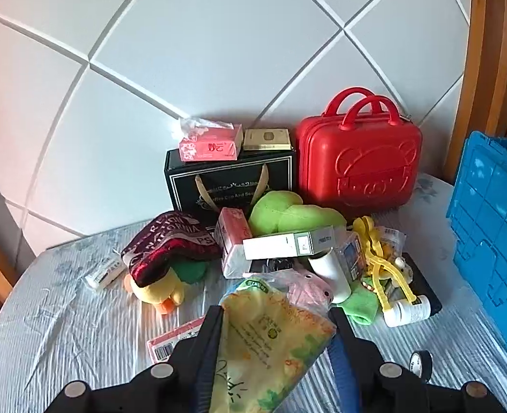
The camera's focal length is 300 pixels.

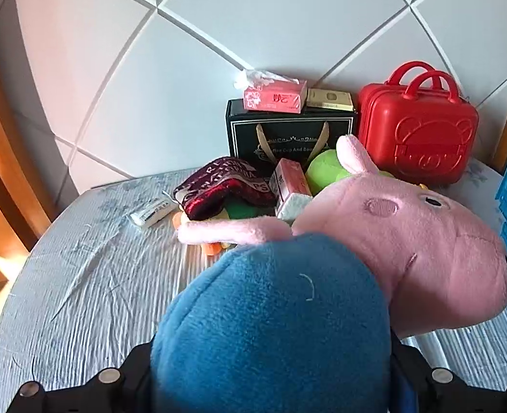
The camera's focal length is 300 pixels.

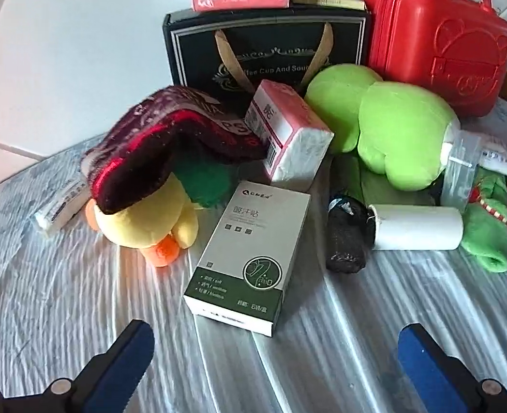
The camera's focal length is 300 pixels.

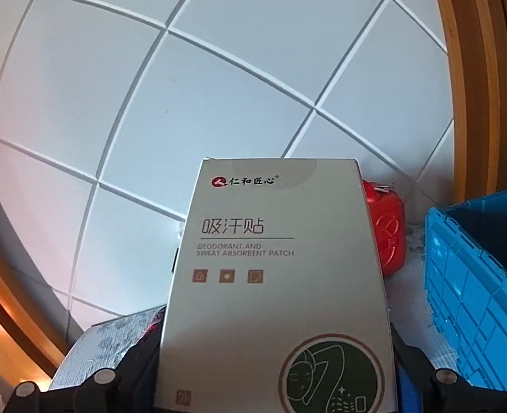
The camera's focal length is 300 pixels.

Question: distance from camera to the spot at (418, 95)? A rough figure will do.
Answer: 30 in.

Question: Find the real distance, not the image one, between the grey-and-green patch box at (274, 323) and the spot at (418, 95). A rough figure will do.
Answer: 36 in.

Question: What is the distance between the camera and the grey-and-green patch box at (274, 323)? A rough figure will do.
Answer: 3 in.

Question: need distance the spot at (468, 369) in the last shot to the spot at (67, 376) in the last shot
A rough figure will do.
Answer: 41 in.

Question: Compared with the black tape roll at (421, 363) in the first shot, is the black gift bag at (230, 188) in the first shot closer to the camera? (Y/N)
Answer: N.

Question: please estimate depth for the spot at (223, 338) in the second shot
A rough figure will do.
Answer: 3 in.

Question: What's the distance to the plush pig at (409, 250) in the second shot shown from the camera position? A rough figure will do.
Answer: 4 in.

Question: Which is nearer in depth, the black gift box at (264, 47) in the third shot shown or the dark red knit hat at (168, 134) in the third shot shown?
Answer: The dark red knit hat.

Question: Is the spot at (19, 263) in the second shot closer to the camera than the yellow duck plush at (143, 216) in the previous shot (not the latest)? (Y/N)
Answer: N.

